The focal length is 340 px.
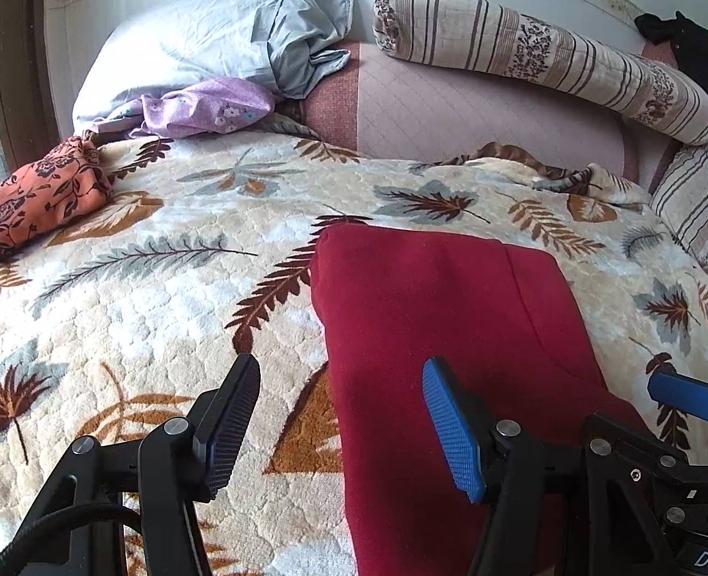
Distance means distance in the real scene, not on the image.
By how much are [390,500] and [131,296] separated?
0.26 metres

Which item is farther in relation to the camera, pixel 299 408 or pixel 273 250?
pixel 273 250

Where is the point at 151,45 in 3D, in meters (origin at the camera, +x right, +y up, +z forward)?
(-0.428, 0.521, 0.480)

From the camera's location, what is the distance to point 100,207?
1.143 feet

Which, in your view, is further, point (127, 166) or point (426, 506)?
point (127, 166)

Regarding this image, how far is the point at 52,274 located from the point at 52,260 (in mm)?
33

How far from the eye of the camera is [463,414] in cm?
8.7

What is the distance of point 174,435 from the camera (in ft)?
0.23

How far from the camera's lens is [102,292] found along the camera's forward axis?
0.815 ft

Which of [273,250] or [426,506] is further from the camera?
[273,250]

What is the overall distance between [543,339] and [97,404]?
0.969 ft

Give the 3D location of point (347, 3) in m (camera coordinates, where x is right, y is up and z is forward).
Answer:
(-0.006, 0.660, 0.576)

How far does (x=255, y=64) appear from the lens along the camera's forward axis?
1.523 ft

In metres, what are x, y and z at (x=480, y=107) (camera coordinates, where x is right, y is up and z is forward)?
(0.234, 0.327, 0.520)

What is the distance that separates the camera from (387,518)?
11.1 cm

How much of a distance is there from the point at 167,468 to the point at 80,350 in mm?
223

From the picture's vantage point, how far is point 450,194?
0.45m

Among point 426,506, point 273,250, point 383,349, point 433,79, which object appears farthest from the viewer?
point 433,79

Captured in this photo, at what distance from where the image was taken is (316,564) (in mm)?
126

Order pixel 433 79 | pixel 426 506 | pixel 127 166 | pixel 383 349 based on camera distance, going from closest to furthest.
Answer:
pixel 426 506 < pixel 383 349 < pixel 127 166 < pixel 433 79

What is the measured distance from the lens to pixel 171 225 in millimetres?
331

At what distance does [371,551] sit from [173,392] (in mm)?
158

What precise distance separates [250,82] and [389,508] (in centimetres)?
58.3
